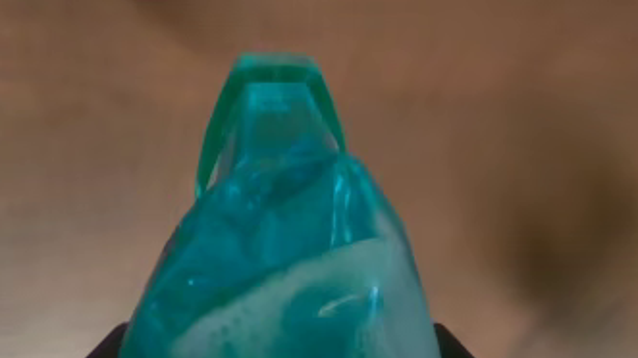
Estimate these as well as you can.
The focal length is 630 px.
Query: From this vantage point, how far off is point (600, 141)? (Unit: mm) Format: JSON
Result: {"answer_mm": 492}
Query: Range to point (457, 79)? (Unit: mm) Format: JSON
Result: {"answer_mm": 441}
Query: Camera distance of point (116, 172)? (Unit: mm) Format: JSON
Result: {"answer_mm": 351}
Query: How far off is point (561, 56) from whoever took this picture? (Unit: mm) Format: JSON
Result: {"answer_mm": 478}
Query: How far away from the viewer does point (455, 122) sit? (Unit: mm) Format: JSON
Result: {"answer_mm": 440}
